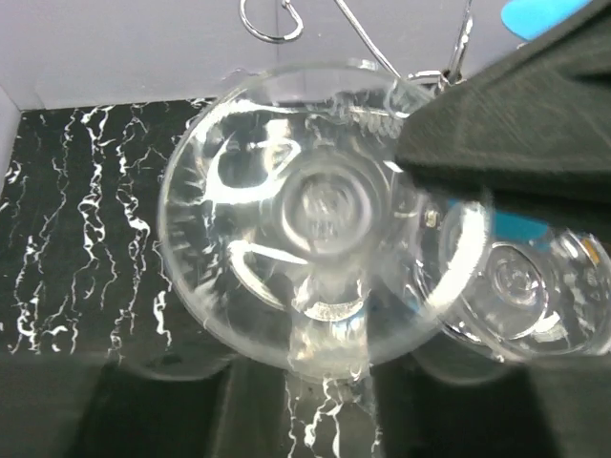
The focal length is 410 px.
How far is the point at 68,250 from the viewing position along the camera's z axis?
52.4cm

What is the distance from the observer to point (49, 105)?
657 mm

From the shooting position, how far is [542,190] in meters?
0.074

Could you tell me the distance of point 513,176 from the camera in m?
0.074

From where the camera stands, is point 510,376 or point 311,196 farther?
point 311,196

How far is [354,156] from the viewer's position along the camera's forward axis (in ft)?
0.309

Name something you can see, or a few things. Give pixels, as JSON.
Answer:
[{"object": "wine glass", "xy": [318, 210]}]

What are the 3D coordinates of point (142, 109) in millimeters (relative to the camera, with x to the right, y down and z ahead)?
(-252, -186, 659)

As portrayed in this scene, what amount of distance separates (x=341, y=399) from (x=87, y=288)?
319mm

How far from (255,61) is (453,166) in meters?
0.636

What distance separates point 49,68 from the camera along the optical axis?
0.611 m

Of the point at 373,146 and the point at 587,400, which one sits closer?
the point at 587,400

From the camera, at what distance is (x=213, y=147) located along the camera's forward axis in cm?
9.8

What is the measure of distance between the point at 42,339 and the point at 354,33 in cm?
58.5

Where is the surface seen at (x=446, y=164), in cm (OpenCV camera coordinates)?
(2.7, -1.2, 7.7)

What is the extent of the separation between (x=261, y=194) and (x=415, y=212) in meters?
0.035

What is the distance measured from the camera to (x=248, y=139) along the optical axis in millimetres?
97

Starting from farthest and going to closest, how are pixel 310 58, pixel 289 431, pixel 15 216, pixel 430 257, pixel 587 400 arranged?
pixel 310 58, pixel 15 216, pixel 289 431, pixel 430 257, pixel 587 400
